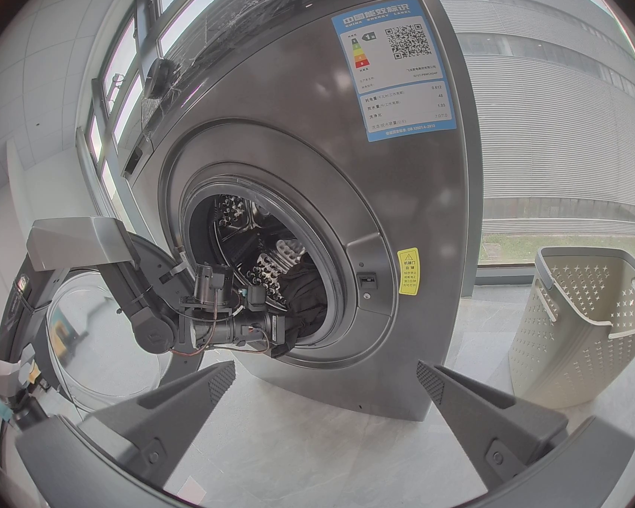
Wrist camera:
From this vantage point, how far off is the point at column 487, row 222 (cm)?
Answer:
Approx. 58.1 cm
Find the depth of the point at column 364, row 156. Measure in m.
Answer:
Approx. 0.142 m
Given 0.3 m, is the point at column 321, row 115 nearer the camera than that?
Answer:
Yes
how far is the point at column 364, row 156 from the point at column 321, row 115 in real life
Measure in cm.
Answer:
Approx. 4.9 cm
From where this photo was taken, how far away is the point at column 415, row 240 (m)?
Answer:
Approx. 0.159 m
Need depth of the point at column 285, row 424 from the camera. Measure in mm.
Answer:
Approx. 445 mm
